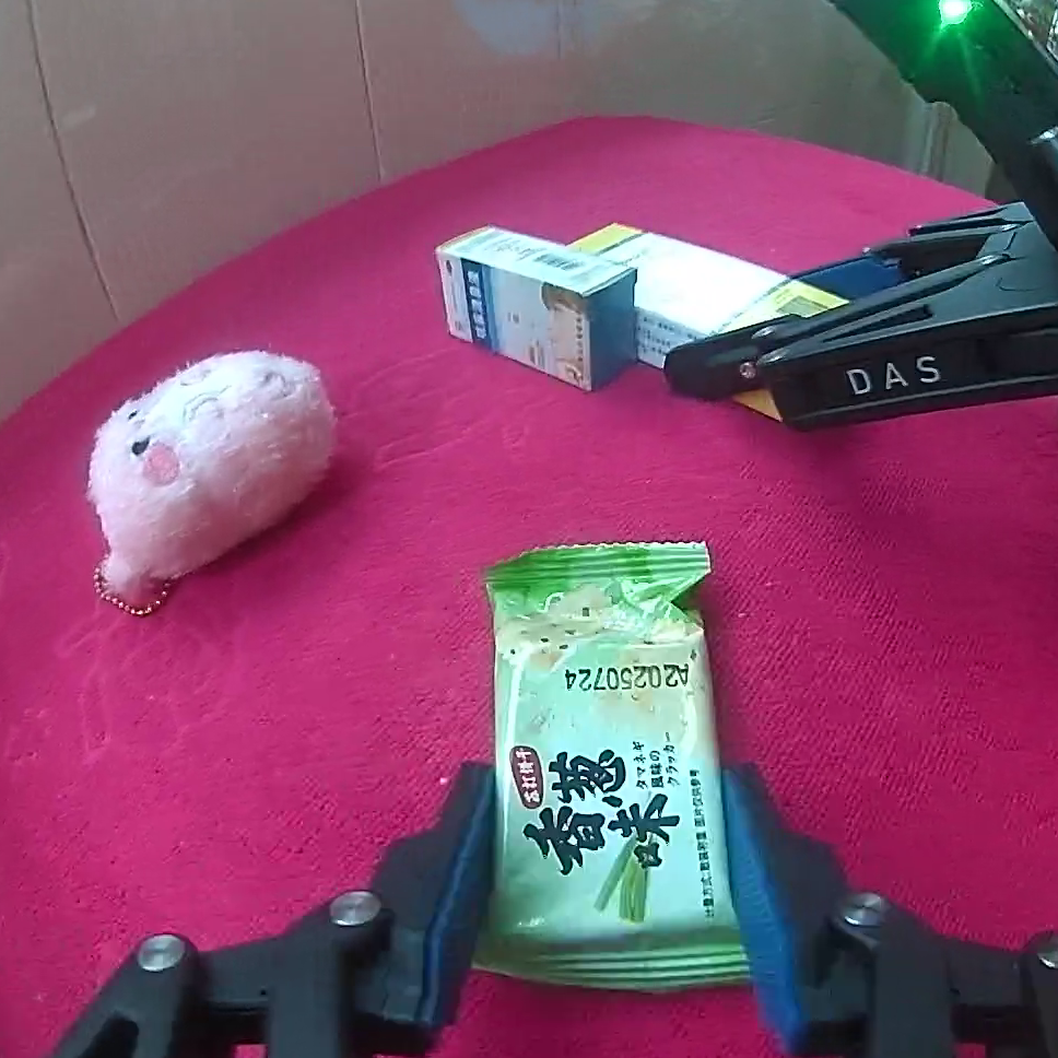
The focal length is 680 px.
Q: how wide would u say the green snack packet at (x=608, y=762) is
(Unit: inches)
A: 1.5 in
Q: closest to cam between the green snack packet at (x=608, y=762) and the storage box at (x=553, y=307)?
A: The green snack packet
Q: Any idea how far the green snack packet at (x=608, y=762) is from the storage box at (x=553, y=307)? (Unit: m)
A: 0.150 m
